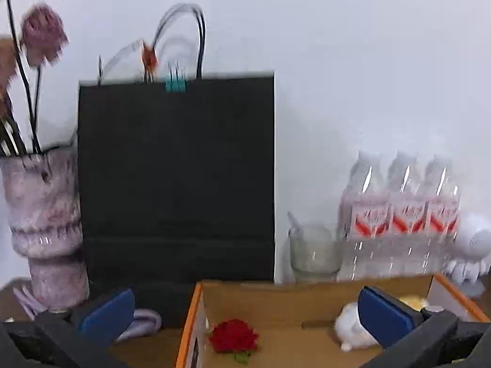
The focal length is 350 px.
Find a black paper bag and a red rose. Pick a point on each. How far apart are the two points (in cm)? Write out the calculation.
Black paper bag: at (178, 179), depth ~ 41.2 cm
Red rose: at (233, 337), depth ~ 39.0 cm
Gap across the image ~ 19.6 cm
Depth gap = 41.2 - 39.0 = 2.2 cm
Straight-line distance = sqrt(gap across the image**2 + depth gap**2) = sqrt(19.6**2 + 2.2**2) = 19.7 cm
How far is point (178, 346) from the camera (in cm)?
40.5
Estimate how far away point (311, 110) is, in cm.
49.0
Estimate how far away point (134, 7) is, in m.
0.45
